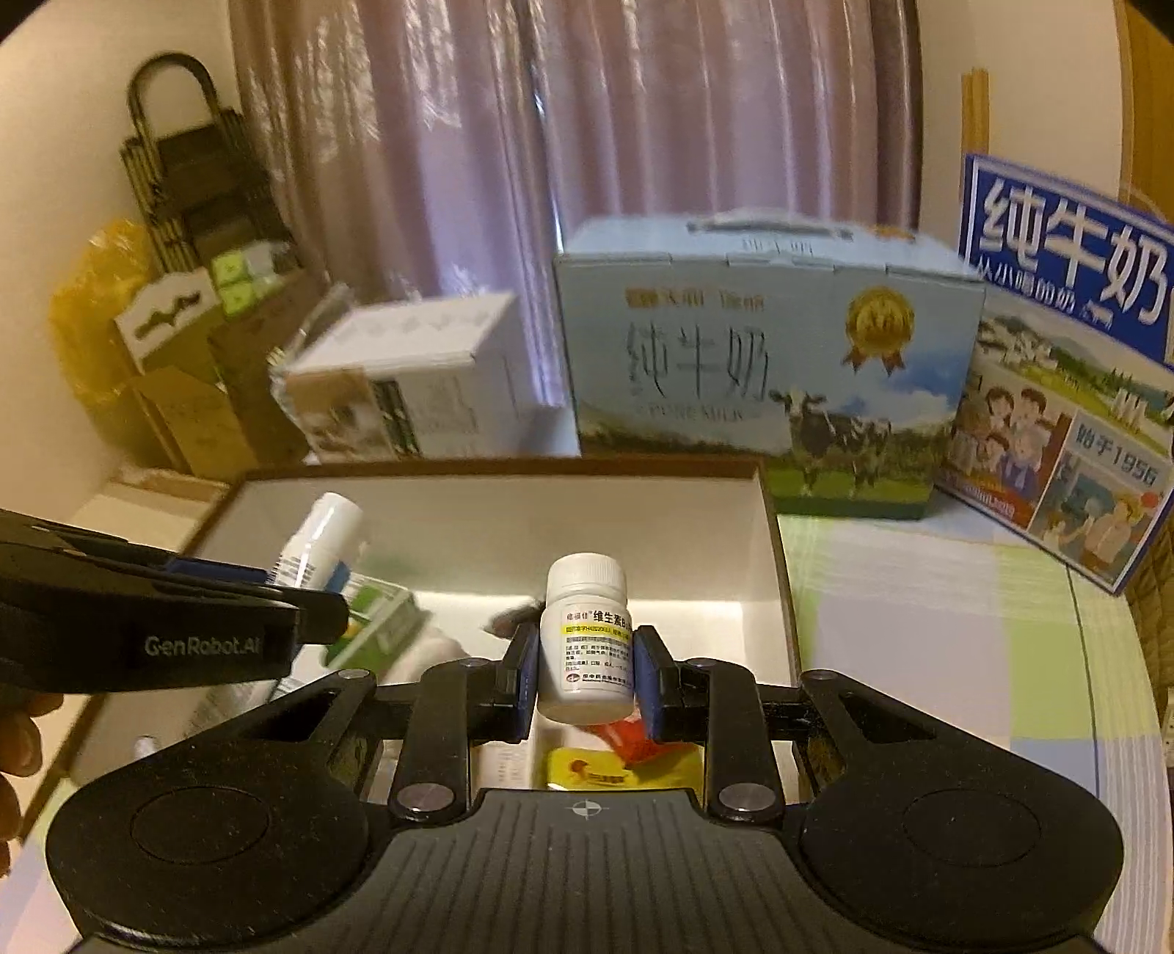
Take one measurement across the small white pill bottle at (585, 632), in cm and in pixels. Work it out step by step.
True size ≈ 4.8 cm
Opposite edges: (585, 552), (585, 729)
Apparent size = 729 - 552 = 177 px
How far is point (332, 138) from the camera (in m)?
1.216
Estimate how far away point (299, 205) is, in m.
1.418
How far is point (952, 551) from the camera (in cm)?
35.6
